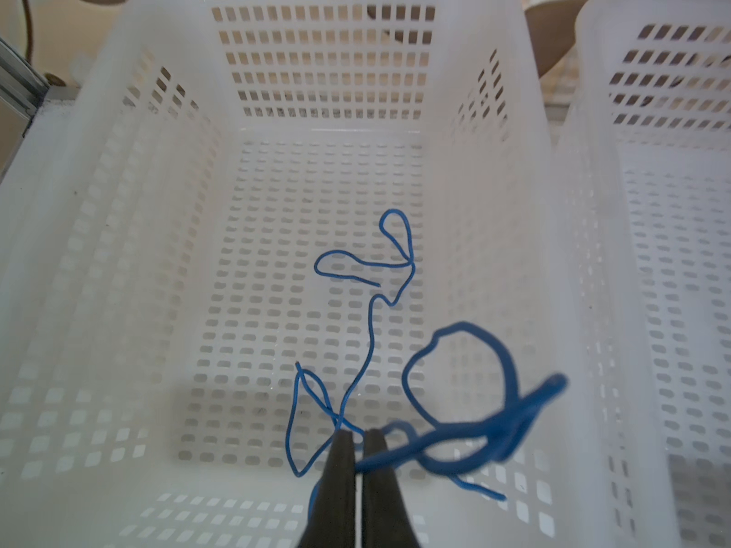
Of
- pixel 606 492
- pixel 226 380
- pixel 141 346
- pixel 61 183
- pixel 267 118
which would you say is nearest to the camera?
pixel 606 492

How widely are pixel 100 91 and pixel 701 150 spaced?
450mm

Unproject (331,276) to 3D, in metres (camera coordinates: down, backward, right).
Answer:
(0.002, -0.245, -0.027)

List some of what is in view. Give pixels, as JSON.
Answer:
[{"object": "blue cable", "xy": [370, 332]}]

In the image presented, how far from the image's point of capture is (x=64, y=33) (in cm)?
29.5

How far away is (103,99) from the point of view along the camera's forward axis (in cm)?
17.9

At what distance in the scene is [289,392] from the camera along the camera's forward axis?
0.717ft

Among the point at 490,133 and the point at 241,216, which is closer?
the point at 490,133

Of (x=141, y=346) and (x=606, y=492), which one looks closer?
(x=606, y=492)

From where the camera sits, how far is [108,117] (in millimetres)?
181

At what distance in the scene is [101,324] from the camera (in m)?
0.175

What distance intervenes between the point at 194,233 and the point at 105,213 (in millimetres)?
68

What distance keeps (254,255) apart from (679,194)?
0.359m

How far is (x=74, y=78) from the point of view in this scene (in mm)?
340

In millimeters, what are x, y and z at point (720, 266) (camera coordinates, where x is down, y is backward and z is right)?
(-6, -242, 275)

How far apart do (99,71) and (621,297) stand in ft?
0.999

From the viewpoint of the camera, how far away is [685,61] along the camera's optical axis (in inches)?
8.54

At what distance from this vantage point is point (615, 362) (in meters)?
0.127
